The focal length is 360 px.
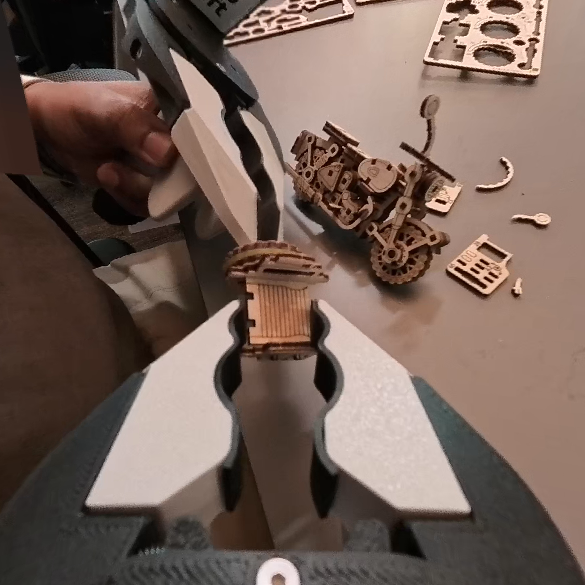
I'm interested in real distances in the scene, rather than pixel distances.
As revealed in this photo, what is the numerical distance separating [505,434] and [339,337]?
120 millimetres

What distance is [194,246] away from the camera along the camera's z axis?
0.25 meters

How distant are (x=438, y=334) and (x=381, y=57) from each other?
0.935ft

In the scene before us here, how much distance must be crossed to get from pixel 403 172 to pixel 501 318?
9.8 centimetres

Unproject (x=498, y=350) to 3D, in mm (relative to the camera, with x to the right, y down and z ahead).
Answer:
(109, 33, 193)

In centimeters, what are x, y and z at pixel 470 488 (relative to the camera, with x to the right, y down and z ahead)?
(3.3, 3.7, 6.3)

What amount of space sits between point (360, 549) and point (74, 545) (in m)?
0.05

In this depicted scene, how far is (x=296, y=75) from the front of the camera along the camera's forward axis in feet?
1.18

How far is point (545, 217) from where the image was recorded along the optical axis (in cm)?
23.6

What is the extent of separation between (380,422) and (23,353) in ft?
0.57

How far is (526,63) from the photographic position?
0.33 meters

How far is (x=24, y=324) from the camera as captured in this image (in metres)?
0.18

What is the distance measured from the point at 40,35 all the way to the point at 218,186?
3.598 ft

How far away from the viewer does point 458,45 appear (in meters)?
0.35

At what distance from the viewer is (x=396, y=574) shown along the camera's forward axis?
0.05m

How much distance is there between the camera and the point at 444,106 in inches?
12.32

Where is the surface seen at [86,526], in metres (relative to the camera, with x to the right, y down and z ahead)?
(-0.034, 0.040, 0.055)

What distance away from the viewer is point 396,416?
79 millimetres
